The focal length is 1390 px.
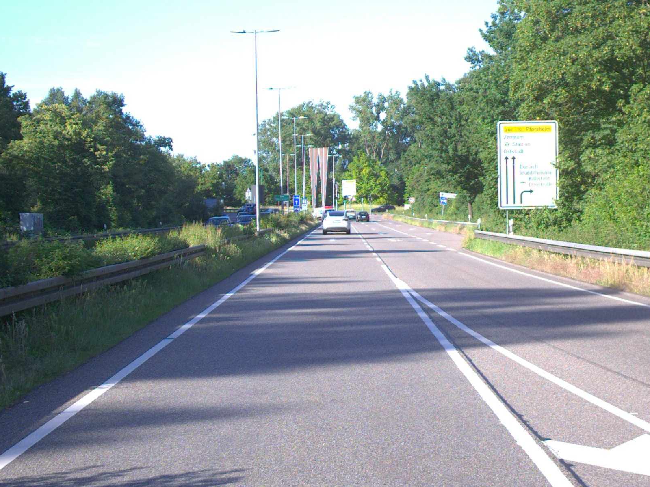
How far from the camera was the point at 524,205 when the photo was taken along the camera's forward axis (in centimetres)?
5115

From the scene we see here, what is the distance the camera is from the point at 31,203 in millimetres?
77976

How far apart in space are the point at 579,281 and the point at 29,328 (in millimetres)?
18544

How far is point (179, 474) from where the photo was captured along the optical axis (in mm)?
8397

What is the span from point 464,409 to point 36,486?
422 cm

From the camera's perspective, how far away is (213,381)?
1308 cm

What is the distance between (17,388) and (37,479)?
4150 mm

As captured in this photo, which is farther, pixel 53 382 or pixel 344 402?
pixel 53 382

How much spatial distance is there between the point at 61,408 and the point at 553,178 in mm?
41302

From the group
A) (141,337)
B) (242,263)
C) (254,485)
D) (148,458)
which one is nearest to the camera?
(254,485)

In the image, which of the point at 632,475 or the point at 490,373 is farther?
the point at 490,373

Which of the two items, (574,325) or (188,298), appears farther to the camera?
(188,298)

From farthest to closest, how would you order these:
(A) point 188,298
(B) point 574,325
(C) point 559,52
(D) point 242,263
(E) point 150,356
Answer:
(C) point 559,52 > (D) point 242,263 > (A) point 188,298 > (B) point 574,325 > (E) point 150,356

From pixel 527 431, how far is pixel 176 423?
264 centimetres

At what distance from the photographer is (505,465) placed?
8751mm

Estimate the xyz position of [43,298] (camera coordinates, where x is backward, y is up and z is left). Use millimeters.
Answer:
(-16580, -646, 3343)

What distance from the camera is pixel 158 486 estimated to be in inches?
316

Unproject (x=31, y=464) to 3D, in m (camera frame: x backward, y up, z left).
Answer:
(-8.84, -1.39, 1.86)

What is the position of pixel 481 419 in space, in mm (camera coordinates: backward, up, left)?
(-10774, -1360, -1213)

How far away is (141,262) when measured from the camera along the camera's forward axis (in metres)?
24.0

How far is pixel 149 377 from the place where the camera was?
13.4 metres

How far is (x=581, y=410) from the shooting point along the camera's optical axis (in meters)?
11.3

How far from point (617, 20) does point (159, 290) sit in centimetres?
2881
